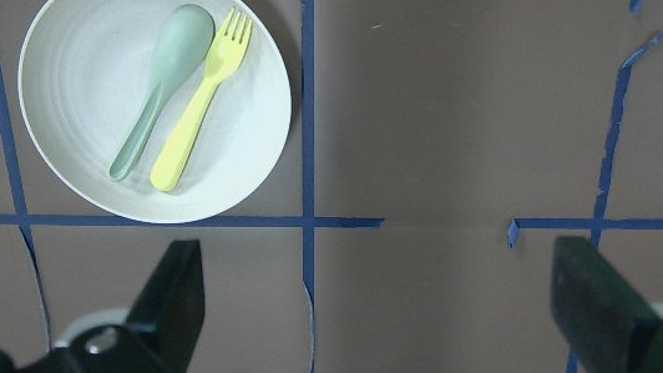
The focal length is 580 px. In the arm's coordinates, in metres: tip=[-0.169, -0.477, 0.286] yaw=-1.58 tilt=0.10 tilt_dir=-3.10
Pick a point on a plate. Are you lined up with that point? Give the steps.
Plate: pixel (90, 41)
Going straight down, the gripper lands at: (355, 42)
Offset right in the image ≈ -0.198 m
Offset up in the image ≈ 0.003 m
Image right, in the arm's axes = (cos(yaw), sin(yaw)) = (cos(-1.58), sin(-1.58)) = (-0.009, -1.000)
Image up, in the arm's axes = (-sin(yaw), cos(yaw)) = (1.000, -0.009)
Move = offset right × image right + offset up × image up = -0.198 × (-0.009, -1.000) + 0.003 × (1.000, -0.009) = (0.005, 0.198) m
Target = tip + move = (-0.169, -0.477) + (0.005, 0.198) = (-0.164, -0.279) m
Length of the move = √(0.005² + 0.198²) = 0.198 m
Lined up (within 0.02 m)? 0.198 ≥ 0.02, so no
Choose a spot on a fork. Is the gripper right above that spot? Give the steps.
Fork: pixel (231, 41)
Going straight down, the gripper lands at: (355, 42)
Offset right in the image ≈ -0.090 m
Offset up in the image ≈ 0.004 m
Image right, in the arm's axes = (cos(yaw), sin(yaw)) = (cos(-1.58), sin(-1.58)) = (-0.009, -1.000)
Image up, in the arm's axes = (-sin(yaw), cos(yaw)) = (1.000, -0.009)
Move = offset right × image right + offset up × image up = -0.090 × (-0.009, -1.000) + 0.004 × (1.000, -0.009) = (0.005, 0.090) m
Target = tip + move = (-0.169, -0.477) + (0.005, 0.090) = (-0.164, -0.387) m
Length of the move = √(0.005² + 0.090²) = 0.090 m
Lined up (within 0.02 m)? 0.090 ≥ 0.02, so no
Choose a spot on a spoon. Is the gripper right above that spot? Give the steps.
Spoon: pixel (187, 33)
Going straight down, the gripper lands at: (355, 42)
Offset right in the image ≈ -0.120 m
Offset up in the image ≈ 0.012 m
Image right, in the arm's axes = (cos(yaw), sin(yaw)) = (cos(-1.58), sin(-1.58)) = (-0.009, -1.000)
Image up, in the arm's axes = (-sin(yaw), cos(yaw)) = (1.000, -0.009)
Move = offset right × image right + offset up × image up = -0.120 × (-0.009, -1.000) + 0.012 × (1.000, -0.009) = (0.013, 0.120) m
Target = tip + move = (-0.169, -0.477) + (0.013, 0.120) = (-0.156, -0.357) m
Length of the move = √(0.013² + 0.120²) = 0.121 m
Lined up (within 0.02 m)? 0.121 ≥ 0.02, so no
